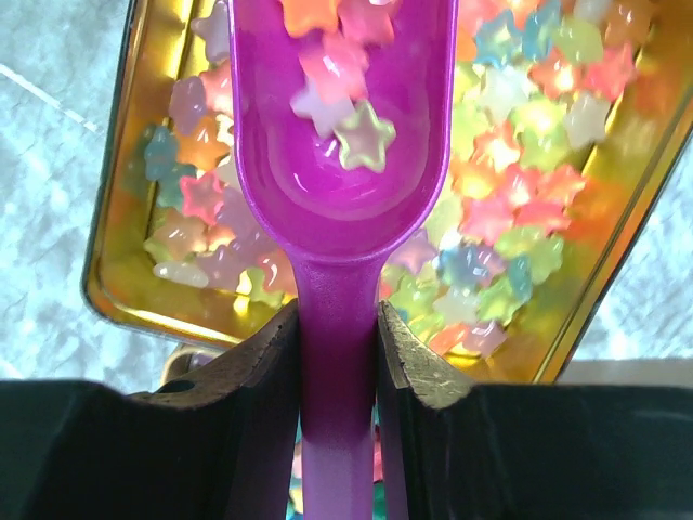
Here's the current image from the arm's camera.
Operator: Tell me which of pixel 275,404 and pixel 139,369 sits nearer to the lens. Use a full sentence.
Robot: From the camera's viewpoint, the closer of pixel 275,404 and pixel 139,369 is pixel 275,404.
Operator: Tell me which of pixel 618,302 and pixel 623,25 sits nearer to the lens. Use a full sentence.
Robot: From the camera's viewpoint, the closer of pixel 618,302 and pixel 623,25 is pixel 623,25.
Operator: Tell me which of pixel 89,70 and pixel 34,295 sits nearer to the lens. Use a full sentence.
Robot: From the camera's viewpoint, the closer of pixel 89,70 and pixel 34,295 is pixel 89,70.
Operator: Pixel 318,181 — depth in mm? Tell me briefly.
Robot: The scene depth at pixel 318,181 is 120 mm.
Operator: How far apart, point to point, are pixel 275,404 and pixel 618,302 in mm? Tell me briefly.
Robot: The distance of pixel 275,404 from pixel 618,302 is about 184 mm.
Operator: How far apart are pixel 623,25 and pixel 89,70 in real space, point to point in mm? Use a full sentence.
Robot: The actual distance between pixel 623,25 and pixel 89,70 is close to 207 mm.
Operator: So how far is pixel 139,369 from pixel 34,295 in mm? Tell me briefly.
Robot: The estimated distance from pixel 34,295 to pixel 139,369 is 58 mm.
